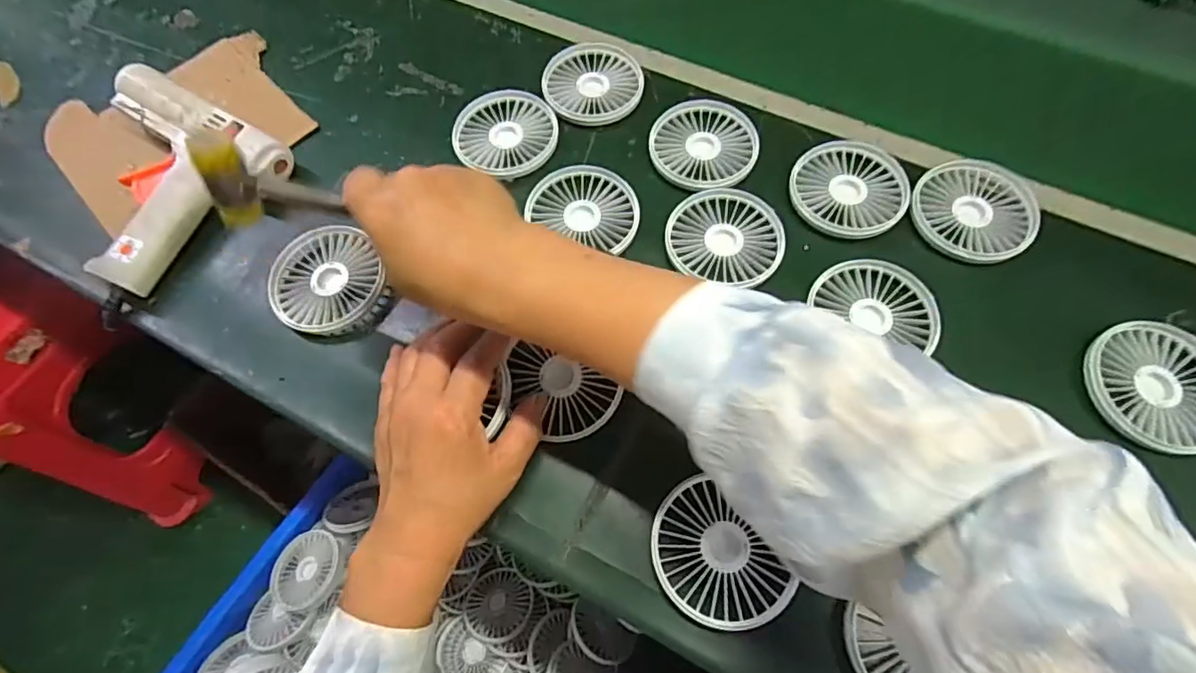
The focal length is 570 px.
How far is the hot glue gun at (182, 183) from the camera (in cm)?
46.0
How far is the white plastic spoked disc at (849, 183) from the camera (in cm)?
44.5
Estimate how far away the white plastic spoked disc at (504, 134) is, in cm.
49.2
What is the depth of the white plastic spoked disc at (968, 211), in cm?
43.5
